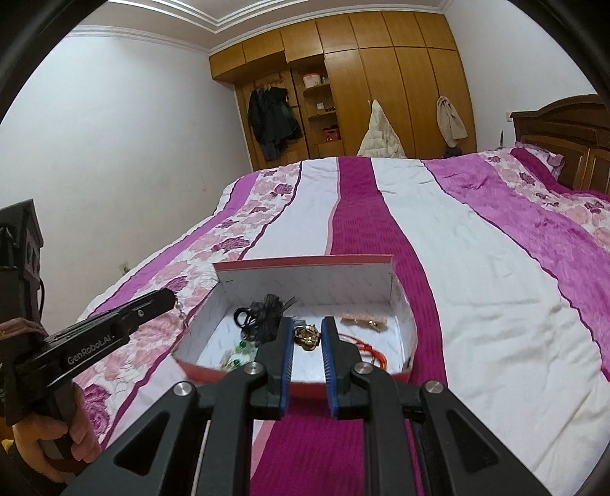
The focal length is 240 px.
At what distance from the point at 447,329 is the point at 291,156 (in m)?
3.135

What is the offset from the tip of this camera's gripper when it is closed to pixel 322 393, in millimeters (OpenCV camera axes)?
(15, 88, 73)

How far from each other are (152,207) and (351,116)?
2136mm

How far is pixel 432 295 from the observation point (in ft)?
1.024

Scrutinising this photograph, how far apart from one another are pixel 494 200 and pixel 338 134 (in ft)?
7.236

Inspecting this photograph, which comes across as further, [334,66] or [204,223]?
[334,66]

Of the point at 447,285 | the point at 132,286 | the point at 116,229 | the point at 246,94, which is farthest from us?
the point at 246,94

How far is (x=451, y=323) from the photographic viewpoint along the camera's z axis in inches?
10.02

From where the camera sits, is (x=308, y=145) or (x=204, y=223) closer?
(x=204, y=223)

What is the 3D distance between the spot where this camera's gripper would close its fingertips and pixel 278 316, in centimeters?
18.4

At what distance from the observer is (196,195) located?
82.67 inches

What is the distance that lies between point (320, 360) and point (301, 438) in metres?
0.101

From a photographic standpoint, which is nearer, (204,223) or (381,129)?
(204,223)

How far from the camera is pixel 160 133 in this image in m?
1.558

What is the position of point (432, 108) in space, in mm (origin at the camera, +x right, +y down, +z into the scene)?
(1367, -1675, 1825)

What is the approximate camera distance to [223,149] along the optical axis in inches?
98.64

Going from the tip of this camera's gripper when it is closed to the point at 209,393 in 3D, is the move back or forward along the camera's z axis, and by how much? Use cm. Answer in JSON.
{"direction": "back", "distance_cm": 6.4}

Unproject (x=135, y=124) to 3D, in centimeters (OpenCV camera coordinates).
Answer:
(-138.9, -114.8, 126.9)

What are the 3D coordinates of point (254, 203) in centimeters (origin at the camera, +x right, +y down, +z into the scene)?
(-23.8, -28.7, 105.0)

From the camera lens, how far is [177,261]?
0.621 metres

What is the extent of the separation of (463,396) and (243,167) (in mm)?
3307

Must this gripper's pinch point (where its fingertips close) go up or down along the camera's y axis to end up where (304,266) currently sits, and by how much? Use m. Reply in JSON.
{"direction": "up", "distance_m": 0.035}

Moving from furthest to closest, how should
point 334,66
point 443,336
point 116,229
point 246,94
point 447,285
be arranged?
point 246,94, point 334,66, point 116,229, point 447,285, point 443,336

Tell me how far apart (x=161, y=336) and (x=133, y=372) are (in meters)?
0.091

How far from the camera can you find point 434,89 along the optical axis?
1.692 m

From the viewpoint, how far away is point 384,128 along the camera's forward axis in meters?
2.018

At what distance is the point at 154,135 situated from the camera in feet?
4.905
